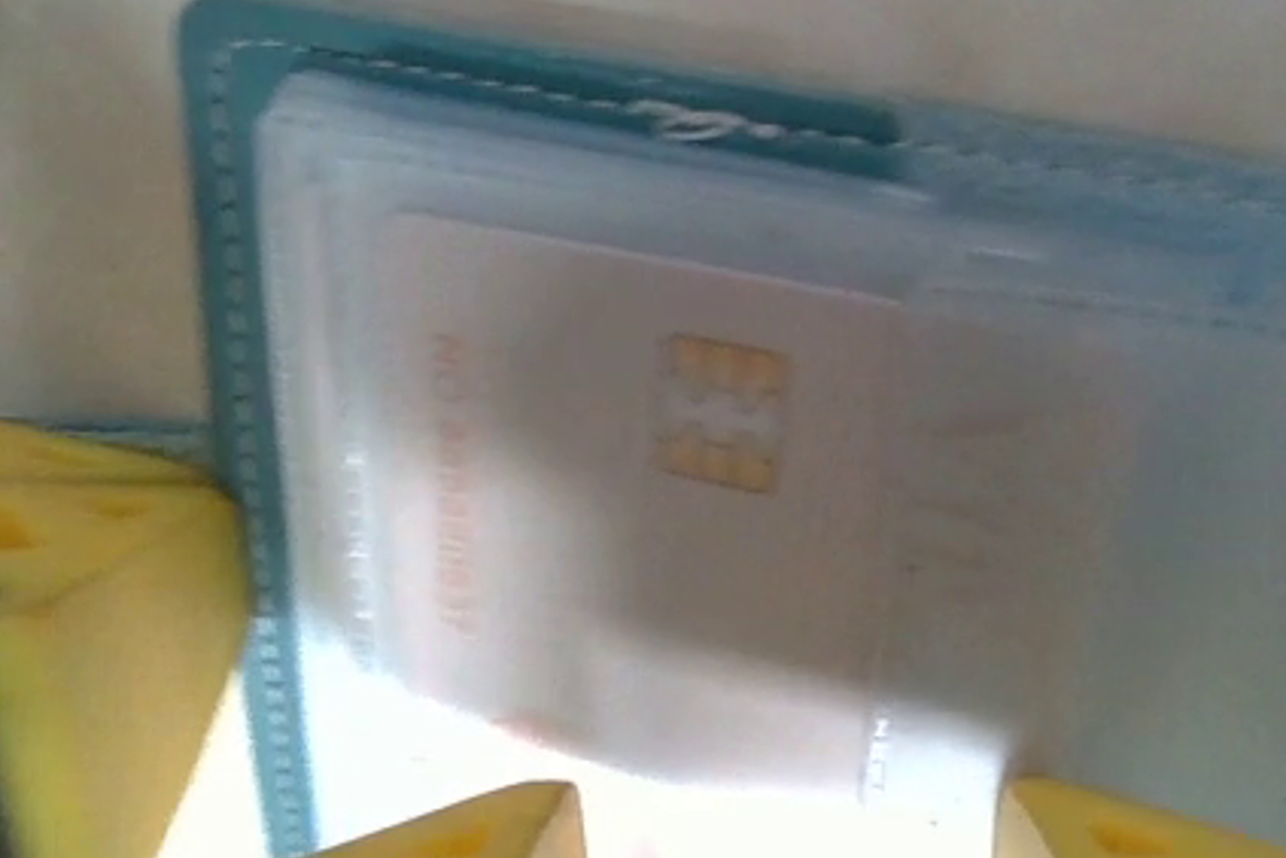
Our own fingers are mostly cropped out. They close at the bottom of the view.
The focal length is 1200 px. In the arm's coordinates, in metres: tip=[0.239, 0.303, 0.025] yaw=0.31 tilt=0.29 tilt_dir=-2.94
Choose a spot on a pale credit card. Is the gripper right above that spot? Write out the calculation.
Pale credit card: at (694, 524)
Going straight down, the gripper lands at: (807, 797)
Offset right in the image ≈ -0.009 m
Offset up in the image ≈ 0.025 m
Image right, in the arm's axes = (cos(yaw), sin(yaw)) = (cos(0.31), sin(0.31)) = (0.952, 0.305)
Image up, in the arm's axes = (-sin(yaw), cos(yaw)) = (-0.305, 0.952)
Move = offset right · image right + offset up · image up = -0.009 · (0.952, 0.305) + 0.025 · (-0.305, 0.952) = (-0.016, 0.021) m
New position = tip + move = (0.239, 0.303) + (-0.016, 0.021) = (0.223, 0.324) m
Distance to move = √((-0.016)² + 0.021²) = 0.026 m
Lined up (within 0.02 m)? 0.026 ≥ 0.02, so no
